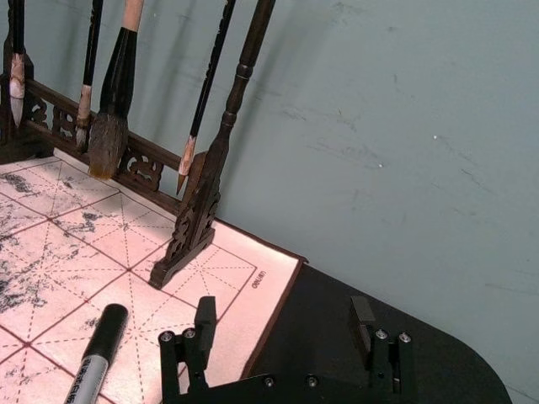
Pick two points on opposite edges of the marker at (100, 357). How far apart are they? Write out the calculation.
Actual span ~ 1.9 cm
Edges: (84, 351), (111, 361)
Span in pixels = sqrt((111 - 84)**2 + (361 - 351)**2) = 29 px
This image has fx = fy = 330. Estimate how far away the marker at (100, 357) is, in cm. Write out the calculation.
Depth = focal length * actual span / span in pixels = 330 * 1.9 / 29 = 21.6 cm
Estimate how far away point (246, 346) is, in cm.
28.7
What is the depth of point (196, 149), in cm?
43.6
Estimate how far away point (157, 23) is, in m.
0.395
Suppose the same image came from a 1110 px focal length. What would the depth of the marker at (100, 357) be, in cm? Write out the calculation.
Depth = focal length * actual span / span in pixels = 1110 * 1.9 / 29 = 72.7 cm
